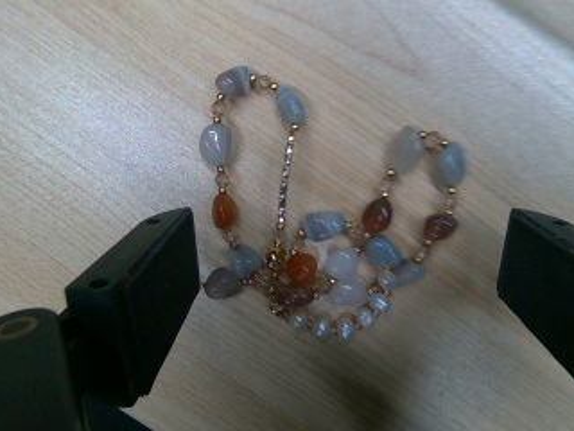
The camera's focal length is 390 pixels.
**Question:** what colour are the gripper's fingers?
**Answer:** black

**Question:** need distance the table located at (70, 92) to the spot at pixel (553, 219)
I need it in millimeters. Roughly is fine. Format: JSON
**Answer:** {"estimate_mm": 125}

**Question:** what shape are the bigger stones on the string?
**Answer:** rounded and roughly oval

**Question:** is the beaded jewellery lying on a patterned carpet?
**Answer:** no, it's lying on a smooth surface with a wood grain look.

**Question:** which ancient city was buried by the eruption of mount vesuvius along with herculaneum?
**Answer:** pompeii was buried along with herculaneum in 79 ad.

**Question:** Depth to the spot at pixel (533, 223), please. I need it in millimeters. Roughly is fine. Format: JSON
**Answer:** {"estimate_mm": 76}

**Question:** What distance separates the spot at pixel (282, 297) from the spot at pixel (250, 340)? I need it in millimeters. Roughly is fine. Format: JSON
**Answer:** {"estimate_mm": 18}

